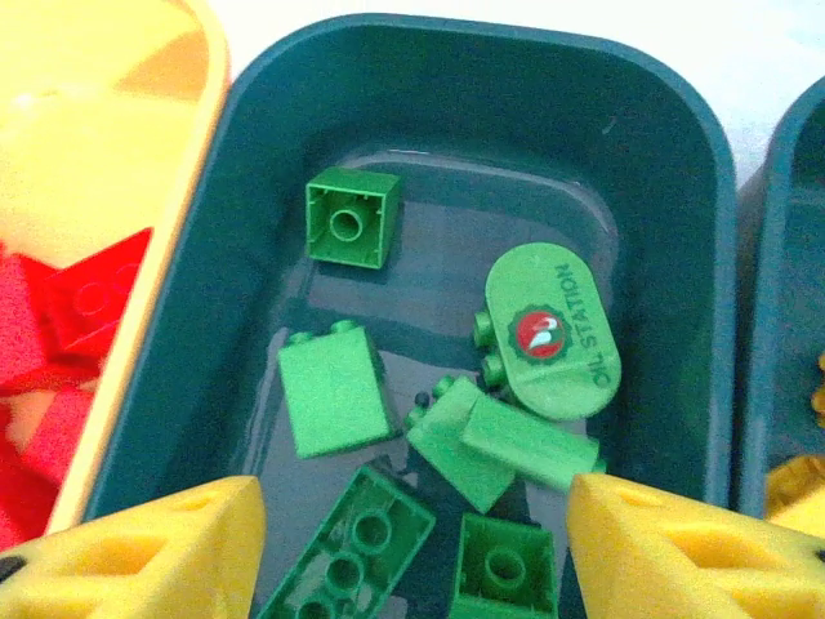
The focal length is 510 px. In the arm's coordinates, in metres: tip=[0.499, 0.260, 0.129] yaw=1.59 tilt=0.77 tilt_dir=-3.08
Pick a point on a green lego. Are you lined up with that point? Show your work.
Green lego: at (351, 203)
Where the gripper would land if lowered vertically: (424, 489)
Offset right in the picture: about -0.026 m
Offset up in the picture: about 0.108 m
Picture right, in the arm's axes = (cos(yaw), sin(yaw)) = (cos(1.59), sin(1.59)) = (-0.019, 1.000)
Picture up, in the arm's axes = (-sin(yaw), cos(yaw)) = (-1.000, -0.019)
Move = offset right * picture right + offset up * picture up = -0.026 * (-0.019, 1.000) + 0.108 * (-1.000, -0.019) = (-0.108, -0.028) m
New position = tip + move = (0.499, 0.260) + (-0.108, -0.028) = (0.391, 0.232) m
Distance to move = sqrt((-0.108)^2 + (-0.028)^2) = 0.112 m
Lined up (within 0.02 m)? 0.112 >= 0.02, so no
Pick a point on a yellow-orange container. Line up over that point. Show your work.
Yellow-orange container: at (112, 87)
Where the gripper would land if lowered vertically: (424, 489)
Offset right in the picture: about -0.145 m
Offset up in the picture: about 0.180 m
Picture right, in the arm's axes = (cos(yaw), sin(yaw)) = (cos(1.59), sin(1.59)) = (-0.019, 1.000)
Picture up, in the arm's axes = (-sin(yaw), cos(yaw)) = (-1.000, -0.019)
Move = offset right * picture right + offset up * picture up = -0.145 * (-0.019, 1.000) + 0.180 * (-1.000, -0.019) = (-0.177, -0.148) m
New position = tip + move = (0.499, 0.260) + (-0.177, -0.148) = (0.322, 0.112) m
Distance to move = sqrt((-0.177)^2 + (-0.148)^2) = 0.231 m
Lined up already (within 0.02 m)? 0.231 >= 0.02, so no
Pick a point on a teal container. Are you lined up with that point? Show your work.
Teal container: at (520, 136)
Where the gripper would land if lowered vertically: (424, 489)
Offset right in the picture: about 0.043 m
Offset up in the picture: about 0.136 m
Picture right, in the arm's axes = (cos(yaw), sin(yaw)) = (cos(1.59), sin(1.59)) = (-0.019, 1.000)
Picture up, in the arm's axes = (-sin(yaw), cos(yaw)) = (-1.000, -0.019)
Move = offset right * picture right + offset up * picture up = 0.043 * (-0.019, 1.000) + 0.136 * (-1.000, -0.019) = (-0.137, 0.040) m
New position = tip + move = (0.499, 0.260) + (-0.137, 0.040) = (0.362, 0.300) m
Distance to move = sqrt((-0.137)^2 + 0.040^2) = 0.143 m
Lined up (within 0.02 m)? 0.143 >= 0.02, so no
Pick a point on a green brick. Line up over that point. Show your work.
Green brick: at (505, 573)
Where the gripper would land if lowered vertically: (424, 489)
Offset right in the picture: about 0.027 m
Offset up in the picture: about -0.027 m
Picture right, in the arm's axes = (cos(yaw), sin(yaw)) = (cos(1.59), sin(1.59)) = (-0.019, 1.000)
Picture up, in the arm's axes = (-sin(yaw), cos(yaw)) = (-1.000, -0.019)
Move = offset right * picture right + offset up * picture up = 0.027 * (-0.019, 1.000) + (-0.027) * (-1.000, -0.019) = (0.026, 0.028) m
New position = tip + move = (0.499, 0.260) + (0.026, 0.028) = (0.525, 0.288) m
Distance to move = sqrt(0.026^2 + 0.028^2) = 0.038 m
Lined up already (within 0.02 m)? 0.038 >= 0.02, so no
